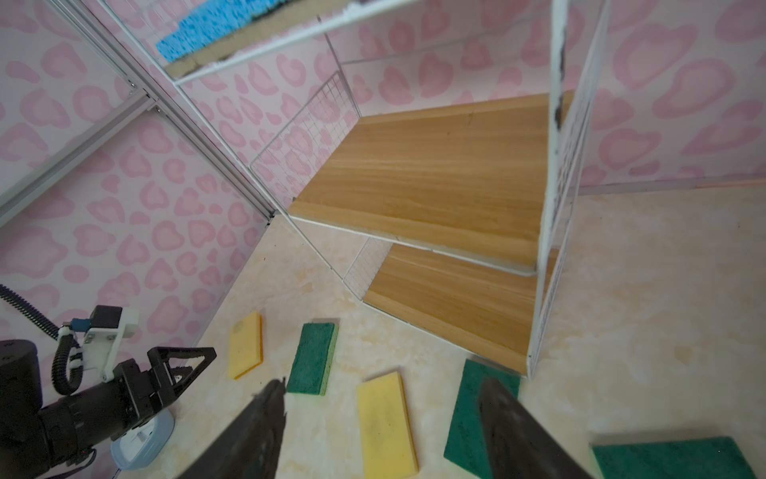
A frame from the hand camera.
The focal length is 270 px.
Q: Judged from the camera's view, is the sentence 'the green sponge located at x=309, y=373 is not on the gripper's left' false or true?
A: False
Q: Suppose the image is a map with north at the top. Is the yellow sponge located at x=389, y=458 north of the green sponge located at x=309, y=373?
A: No
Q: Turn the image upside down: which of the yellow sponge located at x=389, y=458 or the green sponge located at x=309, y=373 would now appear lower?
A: The green sponge
